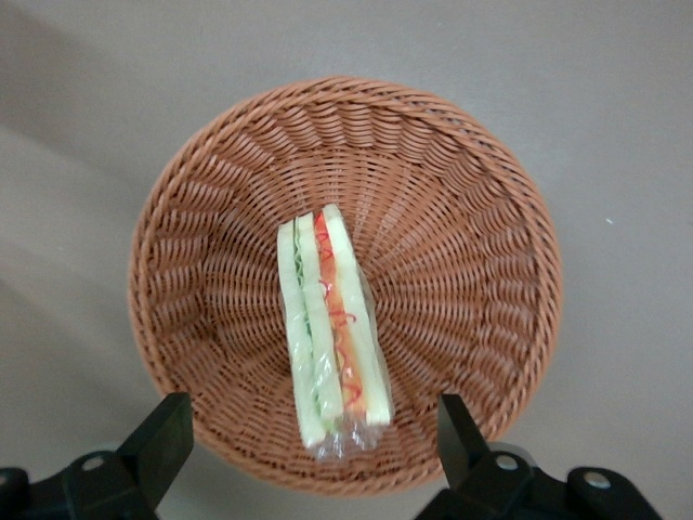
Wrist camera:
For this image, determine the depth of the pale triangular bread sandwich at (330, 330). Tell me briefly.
Estimated at 245 mm.
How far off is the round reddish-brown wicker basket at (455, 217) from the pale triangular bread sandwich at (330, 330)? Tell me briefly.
Around 134 mm, point to point.
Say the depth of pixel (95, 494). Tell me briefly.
Looks like 92 mm.
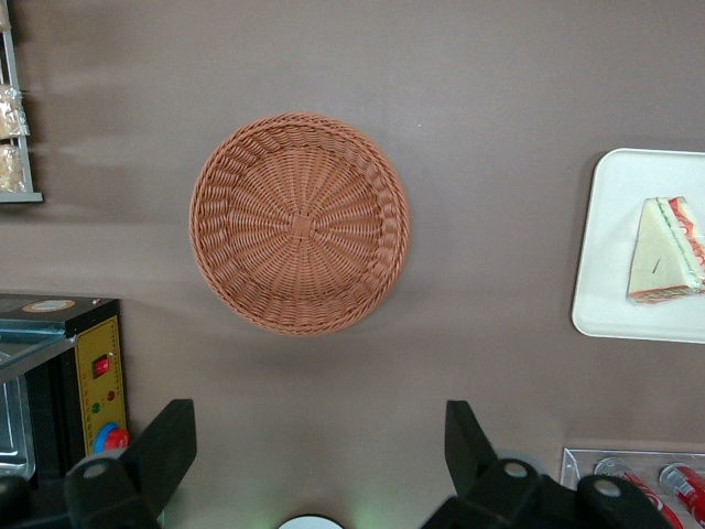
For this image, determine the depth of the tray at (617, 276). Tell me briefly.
Estimated at 606 mm.
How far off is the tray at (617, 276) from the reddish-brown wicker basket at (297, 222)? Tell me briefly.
Around 461 mm, point to point.
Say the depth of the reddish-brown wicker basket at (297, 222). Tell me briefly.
Looks like 605 mm.
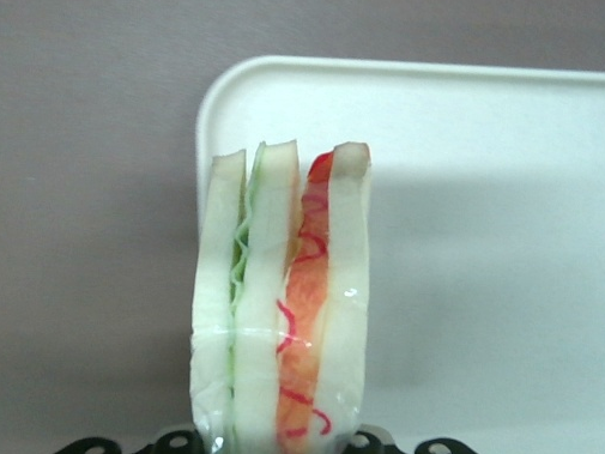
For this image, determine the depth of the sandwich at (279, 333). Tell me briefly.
Estimated at 116 mm.
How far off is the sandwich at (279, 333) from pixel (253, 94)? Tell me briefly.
Around 131 mm, point to point.
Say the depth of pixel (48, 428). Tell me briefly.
Looks like 252 mm.
